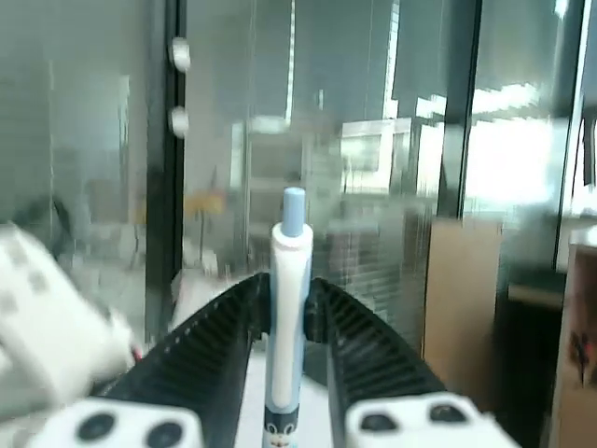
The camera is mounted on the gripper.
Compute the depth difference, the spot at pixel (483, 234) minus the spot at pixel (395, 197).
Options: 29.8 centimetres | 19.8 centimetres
29.8 centimetres
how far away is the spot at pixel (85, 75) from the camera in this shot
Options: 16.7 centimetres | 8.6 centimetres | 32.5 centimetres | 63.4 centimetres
63.4 centimetres
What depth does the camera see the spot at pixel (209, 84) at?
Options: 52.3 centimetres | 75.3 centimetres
75.3 centimetres
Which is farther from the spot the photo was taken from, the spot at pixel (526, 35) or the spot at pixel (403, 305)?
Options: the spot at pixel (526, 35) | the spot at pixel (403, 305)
the spot at pixel (526, 35)
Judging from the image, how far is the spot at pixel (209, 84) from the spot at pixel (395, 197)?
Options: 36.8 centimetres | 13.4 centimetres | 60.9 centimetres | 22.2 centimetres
60.9 centimetres
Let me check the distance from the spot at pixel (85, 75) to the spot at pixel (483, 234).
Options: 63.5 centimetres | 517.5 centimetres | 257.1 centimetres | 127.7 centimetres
127.7 centimetres
